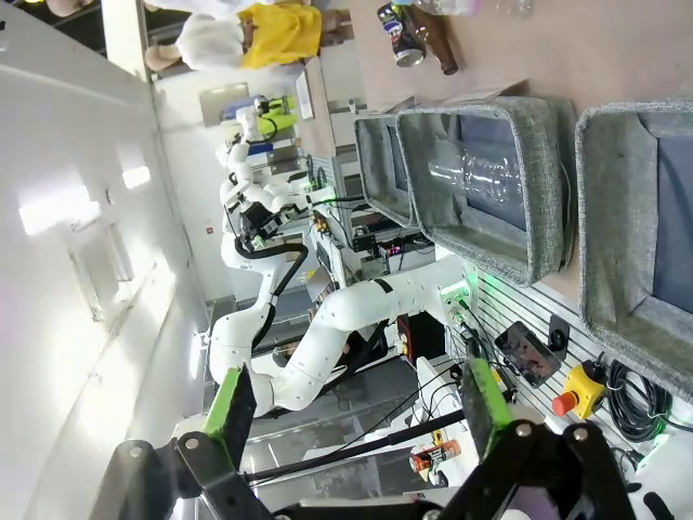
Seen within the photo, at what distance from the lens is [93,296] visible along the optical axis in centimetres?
238.3

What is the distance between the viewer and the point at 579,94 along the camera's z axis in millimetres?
355

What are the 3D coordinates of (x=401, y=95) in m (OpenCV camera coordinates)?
(0.121, -0.384, 0.821)

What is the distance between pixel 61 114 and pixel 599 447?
353.4 centimetres

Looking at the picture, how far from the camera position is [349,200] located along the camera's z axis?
91.43 inches

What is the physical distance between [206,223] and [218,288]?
3.195ft

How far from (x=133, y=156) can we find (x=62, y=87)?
59.27 inches

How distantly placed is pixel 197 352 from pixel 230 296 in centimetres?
143.1

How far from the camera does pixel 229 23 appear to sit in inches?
76.01

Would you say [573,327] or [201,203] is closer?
[573,327]

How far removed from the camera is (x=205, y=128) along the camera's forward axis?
16.694 feet

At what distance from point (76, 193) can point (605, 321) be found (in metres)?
3.250

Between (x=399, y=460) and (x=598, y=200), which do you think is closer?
(x=598, y=200)

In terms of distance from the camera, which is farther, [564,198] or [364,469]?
[364,469]

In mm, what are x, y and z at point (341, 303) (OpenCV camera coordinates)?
(-13, 86, 913)

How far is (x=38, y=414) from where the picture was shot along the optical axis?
4.834 ft

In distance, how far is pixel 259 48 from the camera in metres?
2.011

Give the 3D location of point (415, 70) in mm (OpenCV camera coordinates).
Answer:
(138, -396, 720)

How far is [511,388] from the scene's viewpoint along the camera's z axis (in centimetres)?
88.2

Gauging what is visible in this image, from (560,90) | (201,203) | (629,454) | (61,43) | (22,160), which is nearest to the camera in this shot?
(560,90)

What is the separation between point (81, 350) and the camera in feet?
6.868

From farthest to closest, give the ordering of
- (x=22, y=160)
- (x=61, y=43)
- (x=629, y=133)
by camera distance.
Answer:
(x=61, y=43) → (x=22, y=160) → (x=629, y=133)

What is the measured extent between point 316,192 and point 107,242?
6.193 ft
